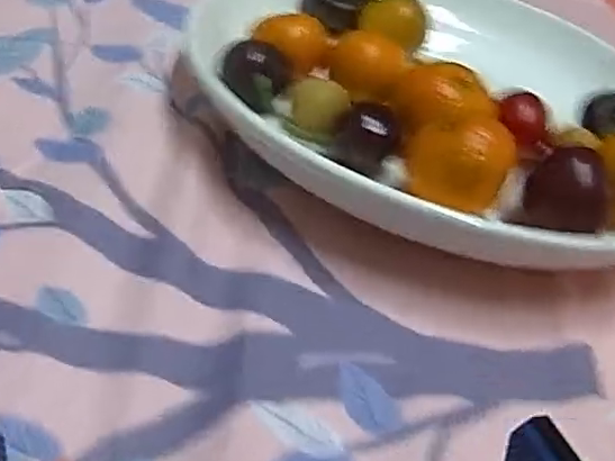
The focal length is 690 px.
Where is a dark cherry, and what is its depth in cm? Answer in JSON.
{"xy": [255, 69], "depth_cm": 27.3}
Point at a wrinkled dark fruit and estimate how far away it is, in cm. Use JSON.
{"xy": [612, 109], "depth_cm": 28.6}
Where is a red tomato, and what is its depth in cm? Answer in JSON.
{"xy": [524, 115], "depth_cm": 27.5}
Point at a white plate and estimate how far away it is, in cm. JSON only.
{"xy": [512, 44], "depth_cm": 37.9}
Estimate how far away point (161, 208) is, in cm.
24.5
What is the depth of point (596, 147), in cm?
26.3
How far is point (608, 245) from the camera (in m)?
0.205
